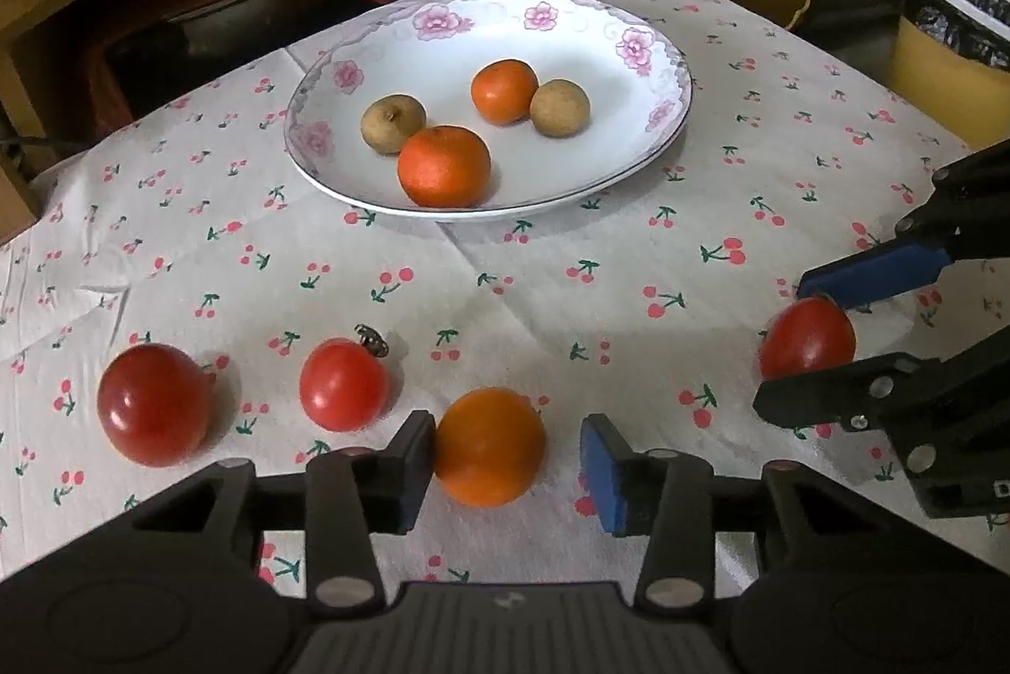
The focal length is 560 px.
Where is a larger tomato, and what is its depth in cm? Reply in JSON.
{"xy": [343, 382], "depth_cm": 16.2}
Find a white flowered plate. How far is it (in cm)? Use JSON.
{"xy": [426, 52], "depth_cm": 28.6}
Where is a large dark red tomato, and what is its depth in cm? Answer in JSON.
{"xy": [154, 396], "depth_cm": 14.8}
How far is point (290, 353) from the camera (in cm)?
19.4
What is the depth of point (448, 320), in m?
0.199
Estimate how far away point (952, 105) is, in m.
0.505
